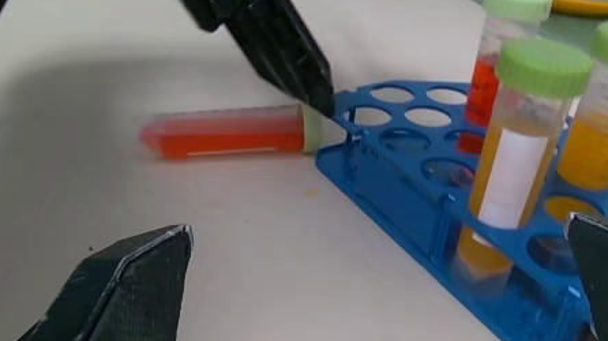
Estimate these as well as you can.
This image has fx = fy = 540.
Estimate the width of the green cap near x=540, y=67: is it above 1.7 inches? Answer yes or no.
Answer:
No
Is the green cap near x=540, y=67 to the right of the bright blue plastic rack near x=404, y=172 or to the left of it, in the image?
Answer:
Right
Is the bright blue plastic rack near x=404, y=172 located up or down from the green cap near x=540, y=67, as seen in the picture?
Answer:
Down
